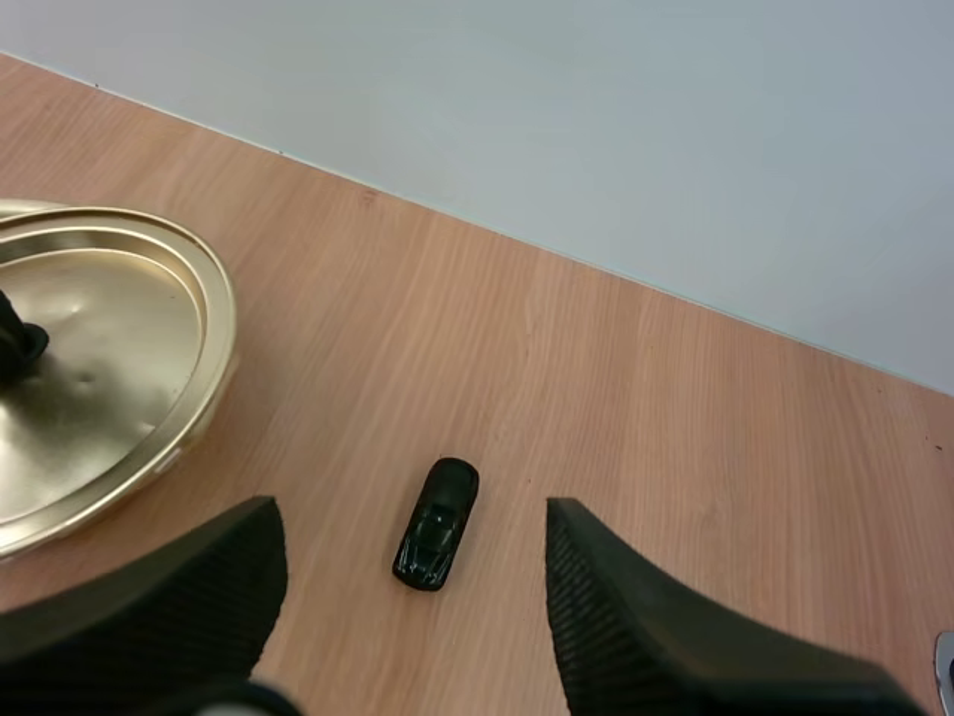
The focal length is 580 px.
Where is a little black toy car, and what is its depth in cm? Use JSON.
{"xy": [438, 524], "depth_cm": 28.8}
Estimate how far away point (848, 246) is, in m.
0.370
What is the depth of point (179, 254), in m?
0.267
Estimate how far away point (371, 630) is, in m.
0.274
